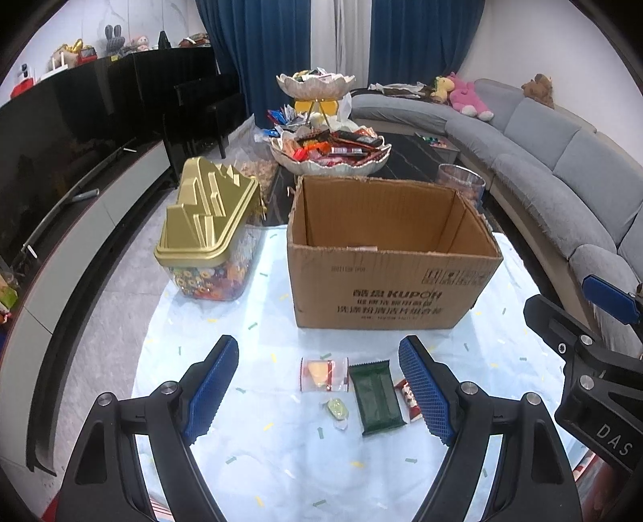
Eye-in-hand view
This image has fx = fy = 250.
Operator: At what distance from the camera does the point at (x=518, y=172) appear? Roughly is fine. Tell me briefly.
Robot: That's 806 millimetres.
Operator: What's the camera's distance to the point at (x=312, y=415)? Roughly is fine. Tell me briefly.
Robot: 253 millimetres, roughly.
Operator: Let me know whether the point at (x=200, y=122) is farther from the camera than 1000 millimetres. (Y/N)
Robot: Y
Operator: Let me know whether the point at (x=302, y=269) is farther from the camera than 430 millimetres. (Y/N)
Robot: N
